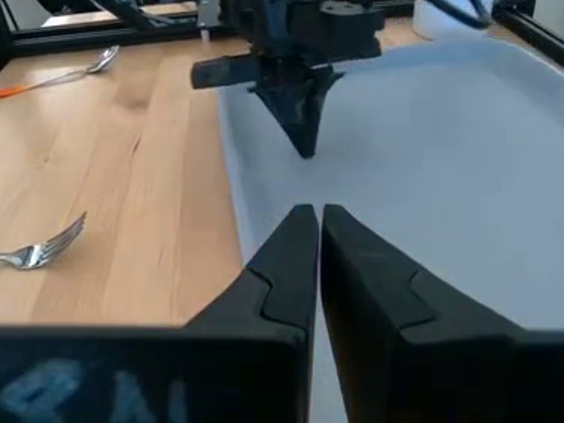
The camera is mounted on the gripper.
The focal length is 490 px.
Q: In image terms, is the needed movement of the large grey rectangular plastic tray at x=546, y=202 to the left or to the right to align it with the gripper? Return JSON.
A: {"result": "left"}
Q: How should the gripper move sideways to line up with the fork at x=29, y=258: to the left or to the right? Return JSON.
A: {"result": "left"}
Q: Would the fingertips undershoot the level of the large grey rectangular plastic tray at x=546, y=202 were the gripper moved 5 in forward along its axis? Return JSON.
A: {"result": true}
